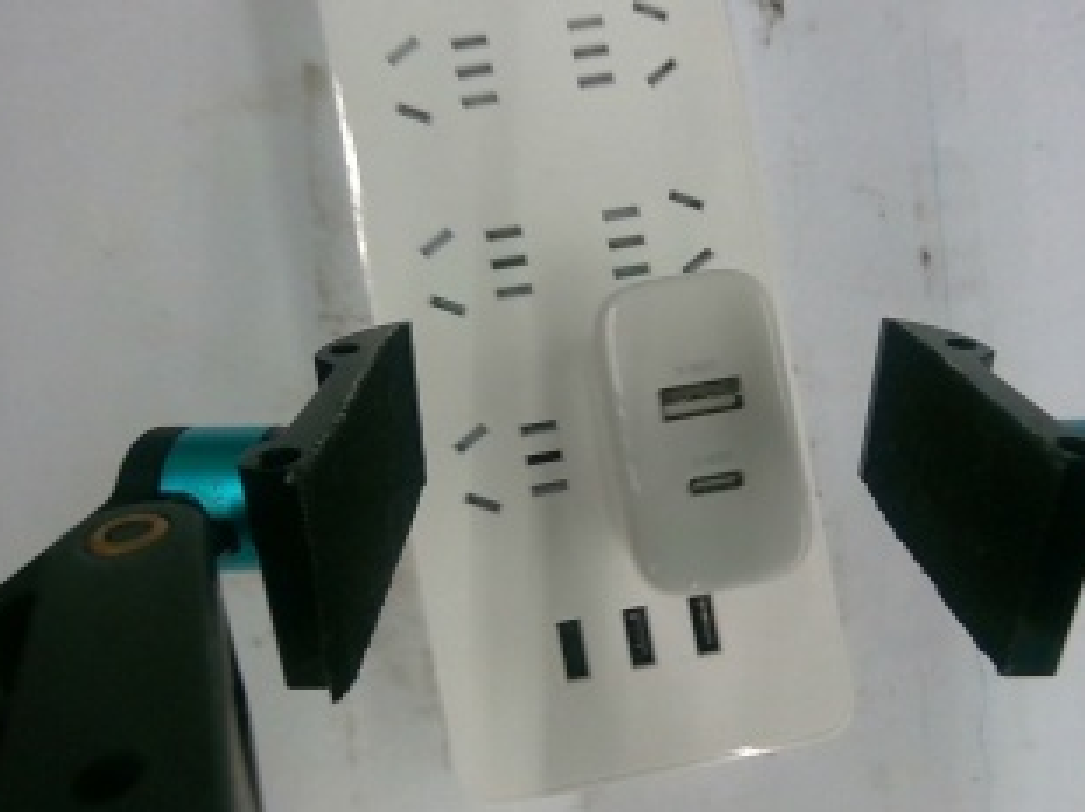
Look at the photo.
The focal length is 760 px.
<question>Which of the white plug-in charger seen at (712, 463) or the power strip would a wiper moving downward from the image's top border reach sooner?</question>
<answer>The power strip</answer>
<question>If the white plug-in charger were dragged vertically to the bottom of the photo, would the bottom-left quarter contain it?</question>
<answer>No</answer>
<question>The white plug-in charger lands on which side, left or right, if the image is flipped top-to-bottom?</question>
<answer>Right</answer>
